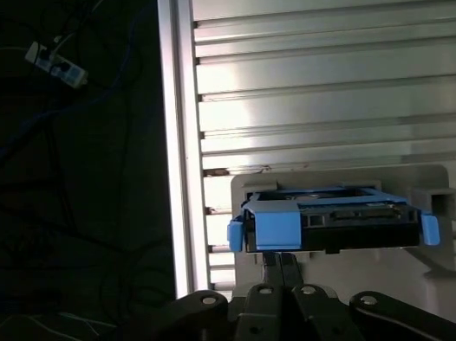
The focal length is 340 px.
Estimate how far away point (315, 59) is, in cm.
35.8
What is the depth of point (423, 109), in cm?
34.9
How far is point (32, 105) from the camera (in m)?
1.214
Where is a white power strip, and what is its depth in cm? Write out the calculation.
Pixel: (57, 66)
Edges: (29, 50), (86, 83)
Size in the image = √((86 - 29)² + (83 - 50)²) = 66 px
Actual size ≈ 24.0 cm
Depth = focal length · actual size / size in the image = 340 · 24.0 / 66 = 123.6 cm
